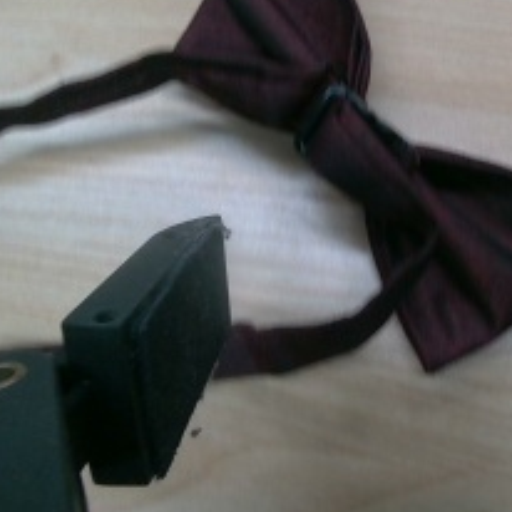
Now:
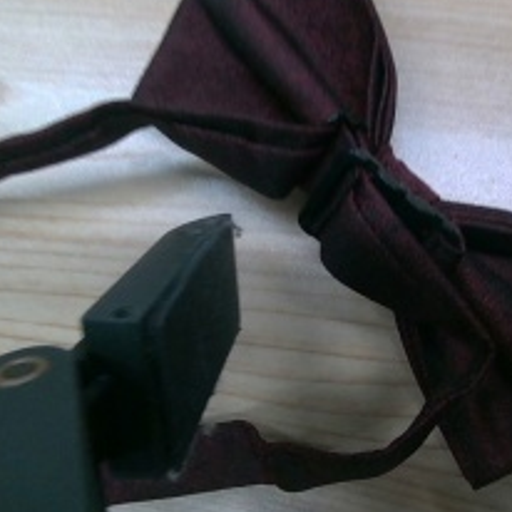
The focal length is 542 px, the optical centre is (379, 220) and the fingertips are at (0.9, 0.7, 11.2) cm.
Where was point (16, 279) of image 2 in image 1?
[57, 210]
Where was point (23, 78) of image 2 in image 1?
[76, 54]
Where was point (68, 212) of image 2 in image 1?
[105, 156]
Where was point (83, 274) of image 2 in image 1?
[114, 206]
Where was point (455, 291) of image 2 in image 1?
[413, 189]
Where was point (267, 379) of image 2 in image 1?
[259, 291]
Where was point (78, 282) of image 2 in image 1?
[109, 212]
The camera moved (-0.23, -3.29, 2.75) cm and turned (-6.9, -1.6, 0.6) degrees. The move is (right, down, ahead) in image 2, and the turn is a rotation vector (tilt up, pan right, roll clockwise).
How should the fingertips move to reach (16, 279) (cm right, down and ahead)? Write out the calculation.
Match in image 1: (57, 210)
Lens distortion: small
Corrected for the turn = (57, 210) rotated by (6.9, 1.6, -0.6) degrees = (74, 148)
Parallax in y = 148 − 279 = -131 px
Pixels from centre = 148 − 220 = -72 px
Depth = (focal length × move down − pixels from centre × move ahead) ÷ parallax = (542 × (-3.29) − (-72) × 2.75) ÷ (-131) = (-1783.18 − (-198)) ÷ (-131) = -1585.18 ÷ (-131) = 12.1 cm
Right of the camera = (x − centre x) × depth ÷ focal length = (16 − 379) × 12.1 ÷ 542 = -8.1 cm
Down from the camera = (y − centre y) × depth ÷ focal length = (279 − 220) × 12.1 ÷ 542 = 1.3 cm
Offset = (right, down, depth) − fingertips = (-8.1, 1.3, 12.1) − (0.9, 0.7, 11.2) = (-9.0, 0.6, 0.9) cm
Between the fingers? no
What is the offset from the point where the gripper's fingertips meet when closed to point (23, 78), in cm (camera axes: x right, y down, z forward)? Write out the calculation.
Match in image 1: (76, 54)
Lens distortion: small
Corrected for the turn = (76, 54) rotated by (6.9, 1.6, -0.6) degrees = (80, -14)
Parallax in y = -14 − 78 = -92 px
Pixels from centre = -14 − 220 = -234 px
Depth = (focal length × move down − pixels from centre × move ahead) ÷ parallax = (542 × (-3.29) − (-234) × 2.75) ÷ (-92) = (-1783.18 − (-643.5)) ÷ (-92) = -1139.68 ÷ (-92) = 12.4 cm
Right of the camera = (x − centre x) × depth ÷ focal length = (23 − 379) × 12.4 ÷ 542 = -8.1 cm
Down from the camera = (y − centre y) × depth ÷ focal length = (78 − 220) × 12.4 ÷ 542 = -3.2 cm
Offset = (right, down, depth) − fingertips = (-8.1, -3.2, 12.4) − (0.9, 0.7, 11.2) = (-9.0, -3.9, 1.2) cm
Between the fingers? no
